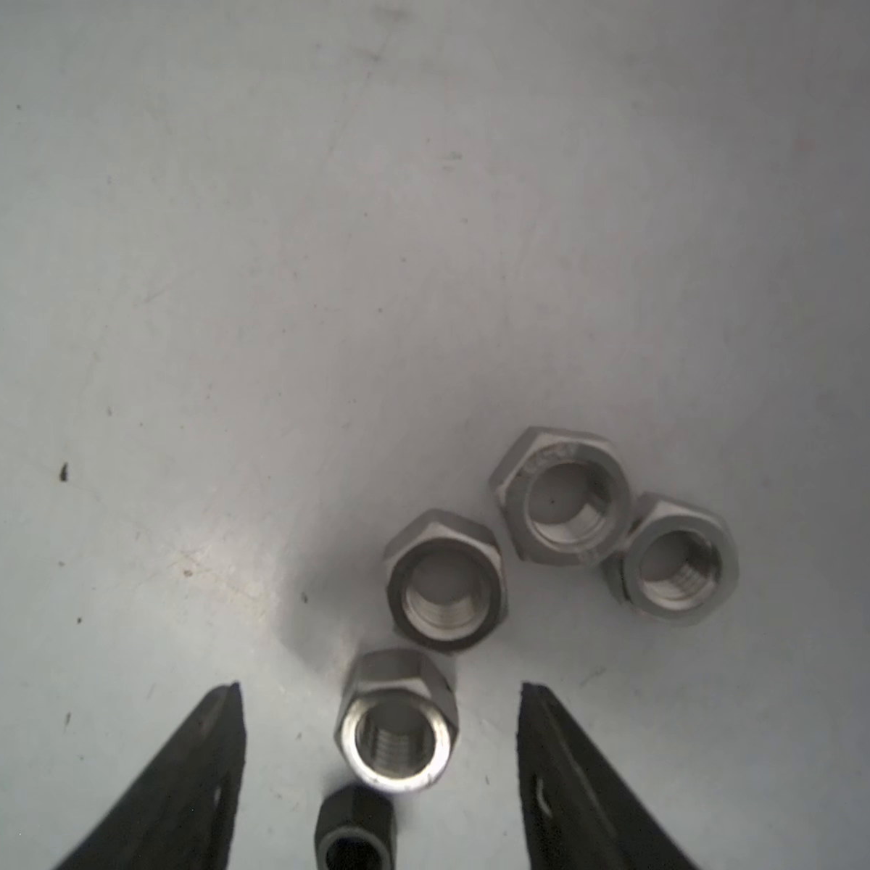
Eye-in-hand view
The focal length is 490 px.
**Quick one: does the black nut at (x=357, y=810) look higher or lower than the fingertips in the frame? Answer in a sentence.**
The black nut at (x=357, y=810) is lower in the frame.

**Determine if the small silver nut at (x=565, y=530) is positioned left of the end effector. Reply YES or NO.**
NO

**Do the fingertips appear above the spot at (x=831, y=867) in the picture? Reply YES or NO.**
YES.

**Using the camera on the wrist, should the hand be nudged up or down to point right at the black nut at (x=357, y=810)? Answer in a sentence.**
Pointing the TCP at the black nut at (x=357, y=810) means moving it in the image down.

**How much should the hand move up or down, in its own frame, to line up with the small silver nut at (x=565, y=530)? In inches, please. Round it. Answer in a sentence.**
Relative to where the jaws point in the wrist view, the small silver nut at (x=565, y=530) is 1 in up.

